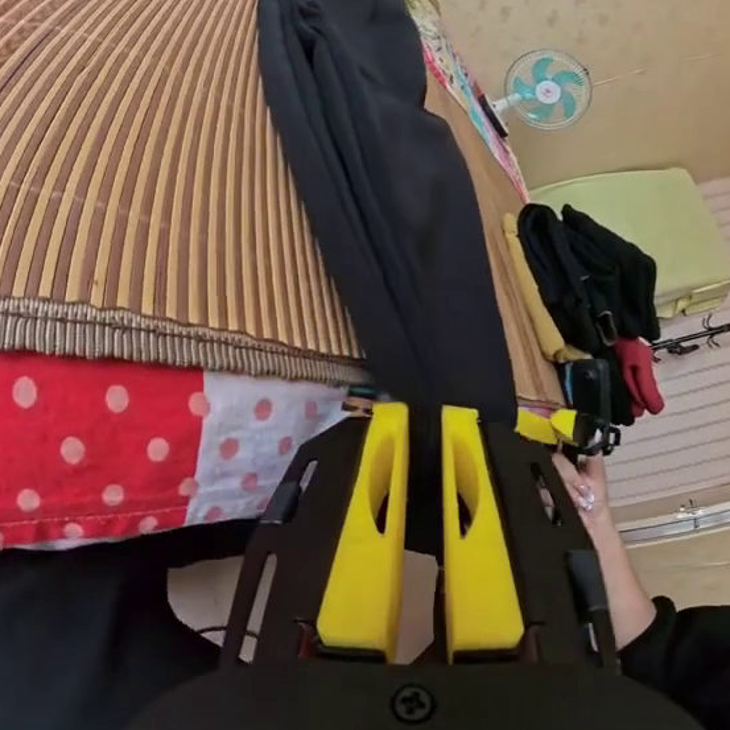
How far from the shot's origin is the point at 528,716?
0.034 m

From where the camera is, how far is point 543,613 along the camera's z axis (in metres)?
0.054

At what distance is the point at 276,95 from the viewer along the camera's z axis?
0.770 feet

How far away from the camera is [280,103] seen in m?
0.236

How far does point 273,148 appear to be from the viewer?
9.02 inches

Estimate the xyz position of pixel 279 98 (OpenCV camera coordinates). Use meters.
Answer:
(-0.070, -0.194, 0.236)

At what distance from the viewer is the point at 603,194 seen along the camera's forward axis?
2038 mm

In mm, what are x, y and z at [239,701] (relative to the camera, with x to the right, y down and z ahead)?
(-23, 51, 42)

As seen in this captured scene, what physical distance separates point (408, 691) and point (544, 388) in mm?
724

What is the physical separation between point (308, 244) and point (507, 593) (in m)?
0.225

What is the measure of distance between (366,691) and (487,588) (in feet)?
0.104

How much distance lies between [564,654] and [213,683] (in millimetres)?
62

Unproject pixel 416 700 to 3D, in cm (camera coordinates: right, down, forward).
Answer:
(0.6, 5.1, 4.2)

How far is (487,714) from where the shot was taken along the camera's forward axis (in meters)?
0.036

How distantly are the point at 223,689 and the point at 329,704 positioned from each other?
18mm

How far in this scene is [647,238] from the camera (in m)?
1.902

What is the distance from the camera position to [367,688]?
0.043m
